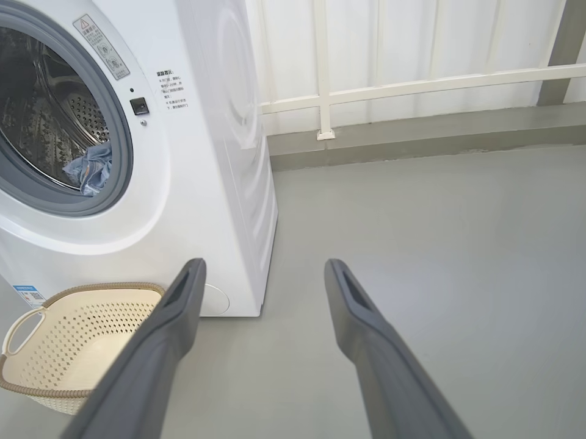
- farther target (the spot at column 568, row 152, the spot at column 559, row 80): The spot at column 559, row 80
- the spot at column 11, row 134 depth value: 19.6 in
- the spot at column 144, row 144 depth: 16.1 in
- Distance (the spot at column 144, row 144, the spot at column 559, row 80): 59.9 in
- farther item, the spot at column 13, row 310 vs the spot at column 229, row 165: The spot at column 13, row 310
